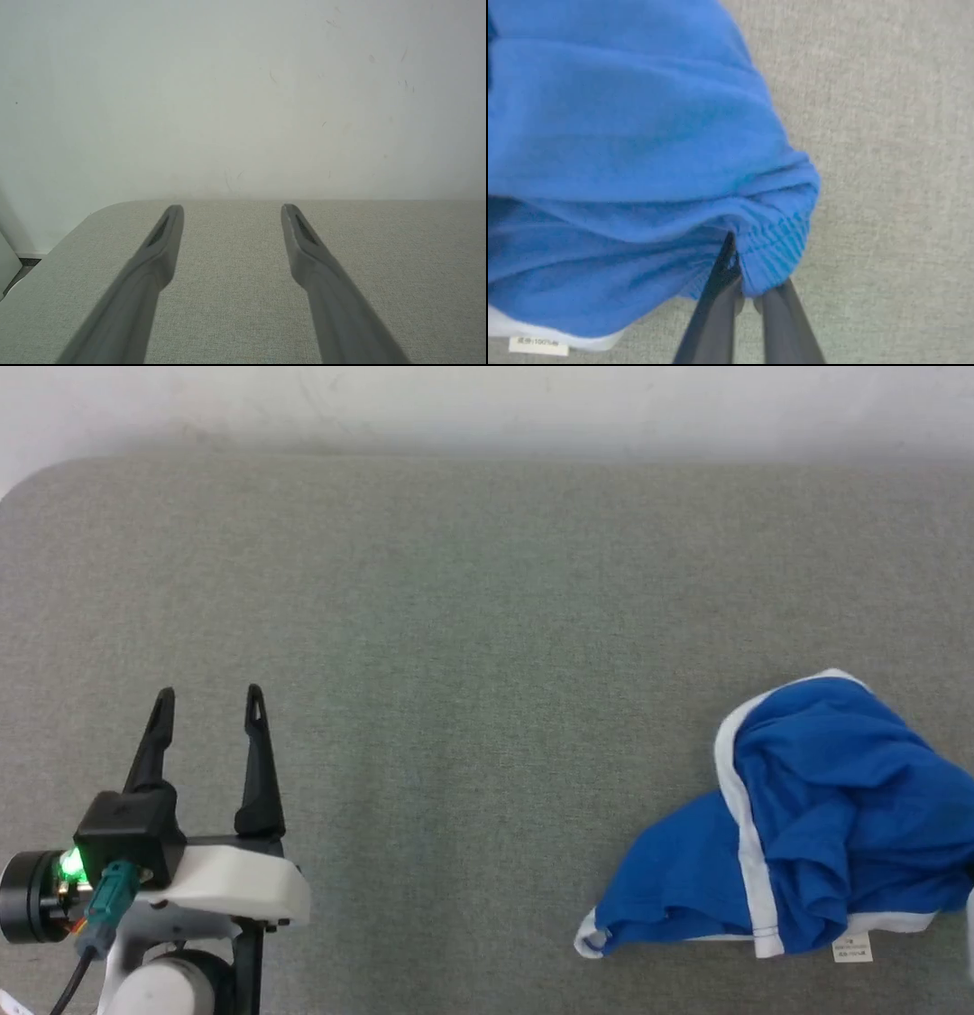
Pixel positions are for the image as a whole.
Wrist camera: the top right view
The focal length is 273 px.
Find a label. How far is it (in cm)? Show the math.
Pixel: (539, 346)
Opposite edges: (508, 343), (569, 348)
Span in pixels = sqrt((569 - 508)**2 + (348 - 343)**2) = 61 px
Real span ~ 2.8 cm
Depth = focal length * real span / span in pixels = 273 * 2.8 / 61 = 12.5 cm
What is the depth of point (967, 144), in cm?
16.0
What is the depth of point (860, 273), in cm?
13.7
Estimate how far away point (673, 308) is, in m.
0.13
